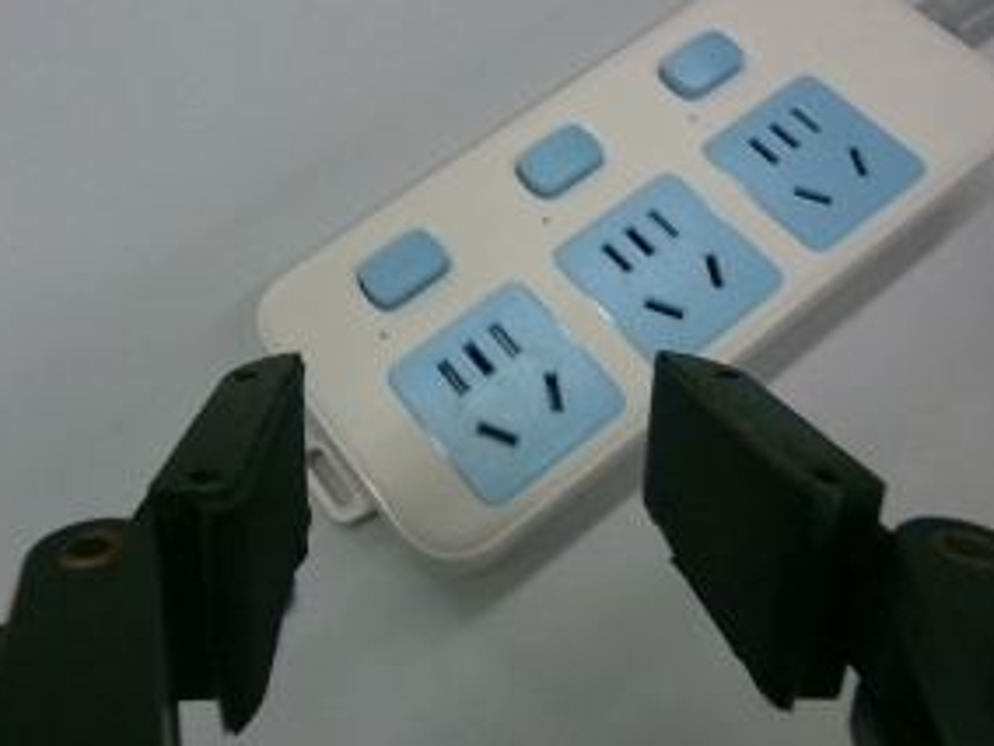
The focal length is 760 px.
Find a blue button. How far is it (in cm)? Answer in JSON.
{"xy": [558, 162], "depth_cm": 16.4}
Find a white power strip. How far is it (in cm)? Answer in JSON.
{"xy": [642, 225], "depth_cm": 15.9}
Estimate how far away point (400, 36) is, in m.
0.222
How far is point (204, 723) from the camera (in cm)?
15.6
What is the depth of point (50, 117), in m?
0.220
